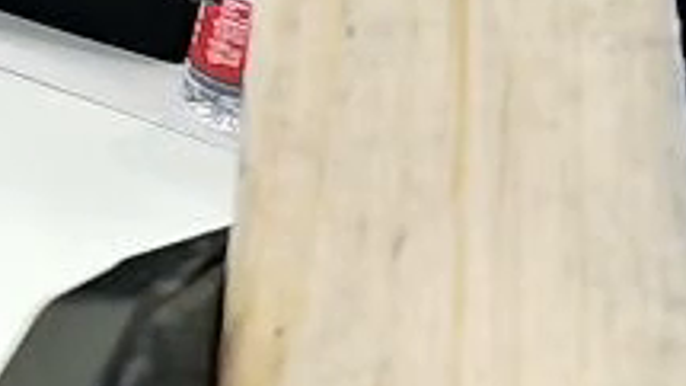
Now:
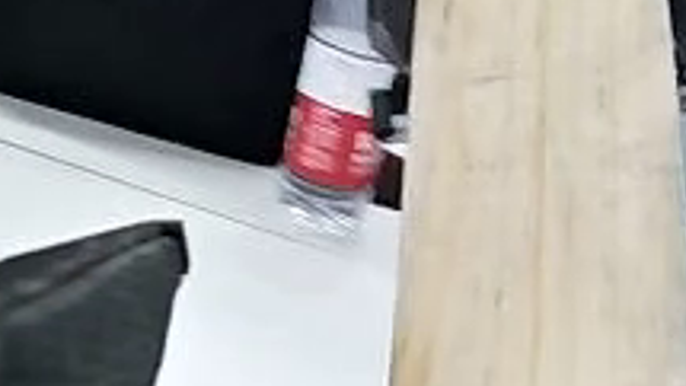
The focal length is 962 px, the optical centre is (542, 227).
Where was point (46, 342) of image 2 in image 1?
on the gripper
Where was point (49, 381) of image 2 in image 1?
on the gripper
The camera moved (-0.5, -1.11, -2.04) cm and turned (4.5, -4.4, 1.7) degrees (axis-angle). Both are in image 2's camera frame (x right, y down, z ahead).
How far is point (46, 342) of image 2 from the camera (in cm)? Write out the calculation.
In image 1: it moves with the camera, so can't triangulate
Depth by eye: about 7.3 cm
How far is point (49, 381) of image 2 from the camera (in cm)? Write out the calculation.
In image 1: it moves with the camera, so can't triangulate
Depth by eye: about 7.3 cm
